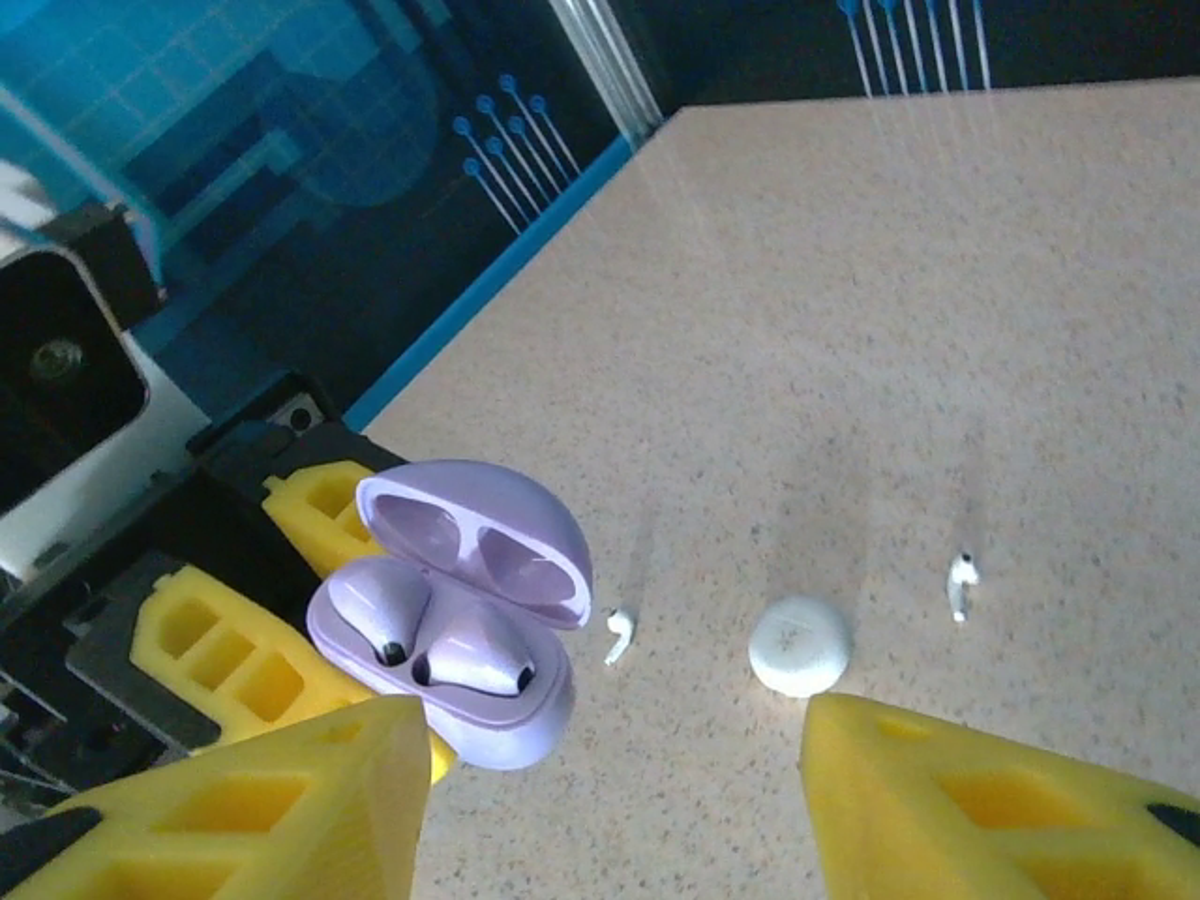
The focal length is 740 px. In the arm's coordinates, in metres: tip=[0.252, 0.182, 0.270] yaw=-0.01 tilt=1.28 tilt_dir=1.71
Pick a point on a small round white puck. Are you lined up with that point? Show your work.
Small round white puck: at (801, 645)
Where the gripper would land if lowered vertically: below the picture
Error right in the picture ≈ -0.022 m
Error up in the picture ≈ 0.143 m
Picture right, in the arm's axes = (cos(yaw), sin(yaw)) = (cos(-0.01), sin(-0.01)) = (1.000, -0.010)
Picture up, in the arm's axes = (-sin(yaw), cos(yaw)) = (0.010, 1.000)
Move = error right · picture right + error up · picture up = -0.022 · (1.000, -0.010) + 0.143 · (0.010, 1.000) = (-0.021, 0.143) m
New position = tip + move = (0.252, 0.182) + (-0.021, 0.143) = (0.231, 0.325) m
Distance to move = √((-0.021)² + 0.143²) = 0.145 m
Lined up (within 0.02 m)? 0.145 ≥ 0.02, so no
